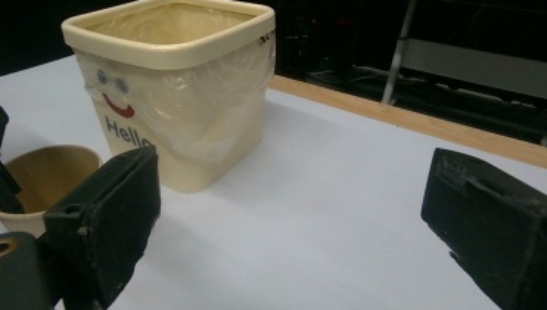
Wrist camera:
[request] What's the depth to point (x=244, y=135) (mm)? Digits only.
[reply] 338
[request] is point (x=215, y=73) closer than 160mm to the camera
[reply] Nope
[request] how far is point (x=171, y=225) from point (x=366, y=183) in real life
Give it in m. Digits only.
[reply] 0.200
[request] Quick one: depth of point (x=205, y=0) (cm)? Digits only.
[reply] 35.8
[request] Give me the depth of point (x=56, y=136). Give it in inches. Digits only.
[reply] 15.1
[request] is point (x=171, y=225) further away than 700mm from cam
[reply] Nope
